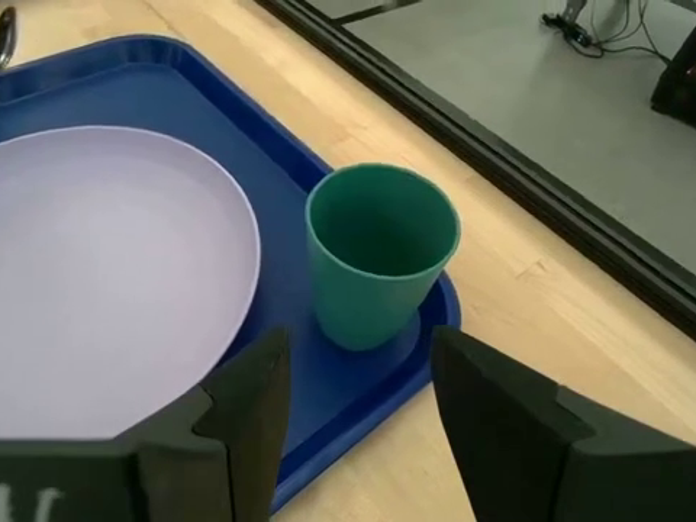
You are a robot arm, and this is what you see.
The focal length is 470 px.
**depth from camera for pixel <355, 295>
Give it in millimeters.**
237 mm

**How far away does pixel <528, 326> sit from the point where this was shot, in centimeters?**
32.9 cm

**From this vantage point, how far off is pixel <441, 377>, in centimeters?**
9.8 cm

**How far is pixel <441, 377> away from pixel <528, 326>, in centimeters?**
25.4 cm

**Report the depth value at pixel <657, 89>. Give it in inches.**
81.8 in

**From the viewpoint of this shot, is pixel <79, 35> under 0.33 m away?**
no

